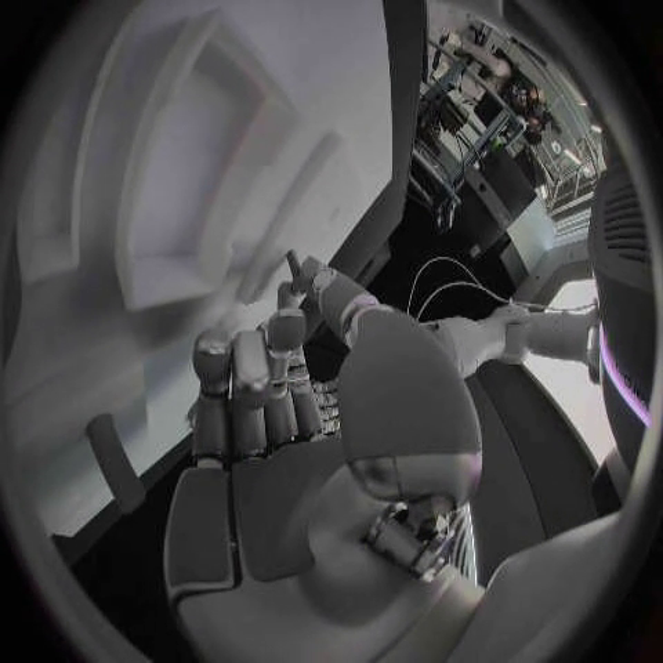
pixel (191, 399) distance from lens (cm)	16.3
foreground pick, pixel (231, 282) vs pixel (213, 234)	pixel (213, 234)
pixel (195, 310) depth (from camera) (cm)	9.5
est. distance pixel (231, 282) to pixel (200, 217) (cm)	5.2
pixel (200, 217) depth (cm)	6.1
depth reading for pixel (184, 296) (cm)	7.9
